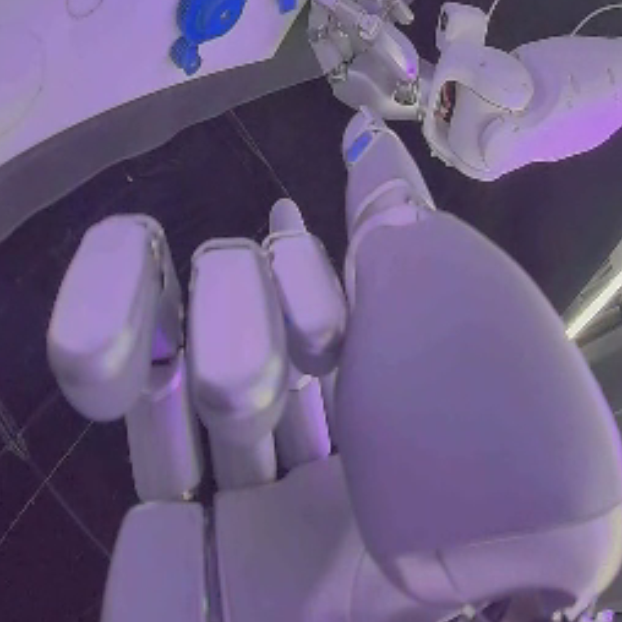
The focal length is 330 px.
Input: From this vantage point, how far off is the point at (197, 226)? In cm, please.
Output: About 85.2 centimetres.
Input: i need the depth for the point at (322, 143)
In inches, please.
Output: About 36.6 inches.
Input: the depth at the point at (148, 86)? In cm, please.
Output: Roughly 24.0 centimetres from the viewpoint.
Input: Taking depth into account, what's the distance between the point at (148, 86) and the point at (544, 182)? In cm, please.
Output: About 116.3 centimetres.
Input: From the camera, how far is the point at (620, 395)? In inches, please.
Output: Its depth is about 72.7 inches.
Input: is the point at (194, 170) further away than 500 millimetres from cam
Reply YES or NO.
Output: YES
